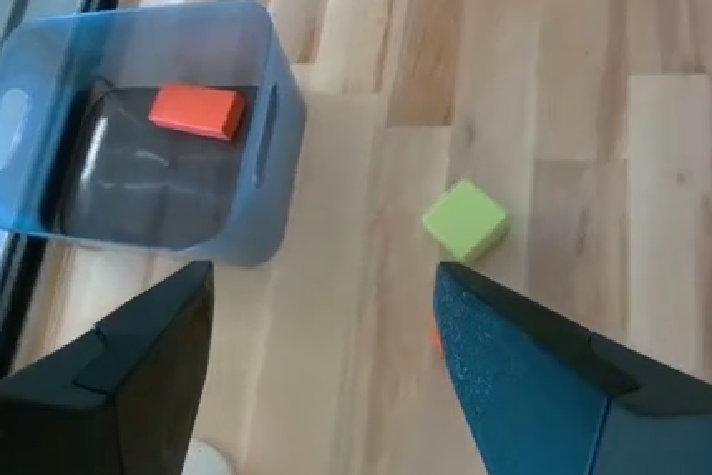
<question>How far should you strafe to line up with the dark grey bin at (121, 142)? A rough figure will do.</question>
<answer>5 in to the left</answer>
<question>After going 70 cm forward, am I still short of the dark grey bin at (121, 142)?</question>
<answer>No</answer>
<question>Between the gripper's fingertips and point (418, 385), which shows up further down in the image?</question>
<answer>Point (418, 385)</answer>
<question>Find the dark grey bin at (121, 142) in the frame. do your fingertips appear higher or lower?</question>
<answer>Lower</answer>
